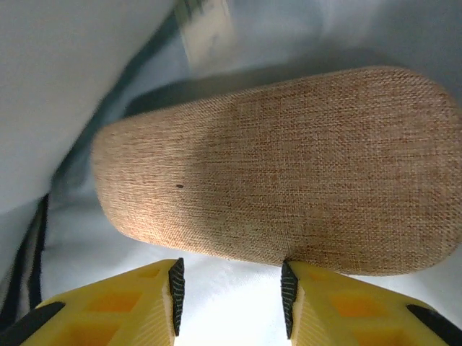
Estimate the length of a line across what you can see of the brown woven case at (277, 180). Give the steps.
Physical span: about 6.0 cm
Edges: (277, 83), (277, 264)
Span in the image = 264 - 83 = 181 px
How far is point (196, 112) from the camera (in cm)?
11.1
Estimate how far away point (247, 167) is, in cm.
9.7
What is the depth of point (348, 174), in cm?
8.0
